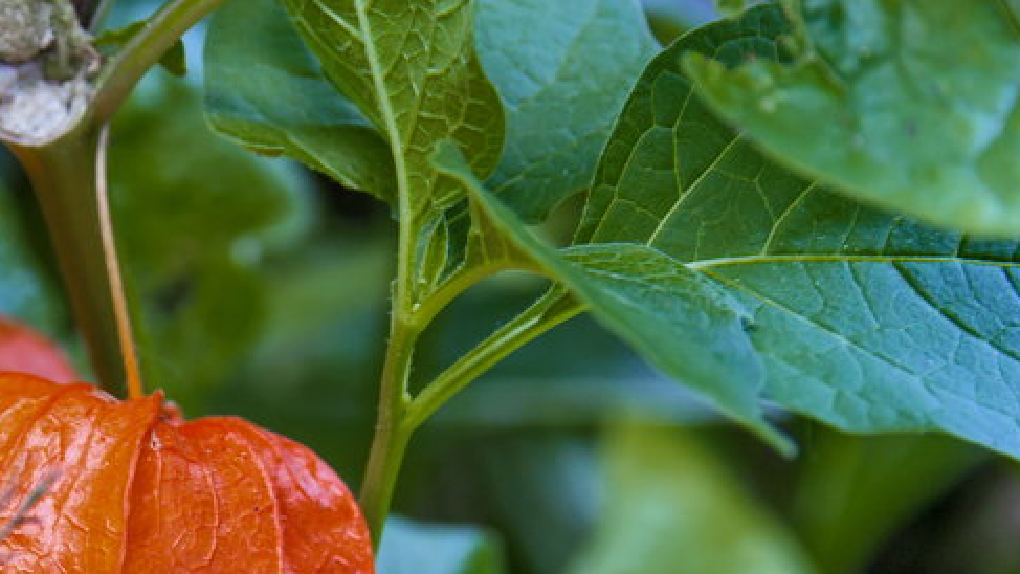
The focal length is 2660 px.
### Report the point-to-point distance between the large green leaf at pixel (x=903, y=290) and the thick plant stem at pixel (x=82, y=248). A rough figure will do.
3 inches

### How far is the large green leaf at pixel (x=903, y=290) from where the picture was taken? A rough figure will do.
9 inches.

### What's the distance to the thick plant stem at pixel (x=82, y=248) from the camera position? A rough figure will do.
About 11 inches.

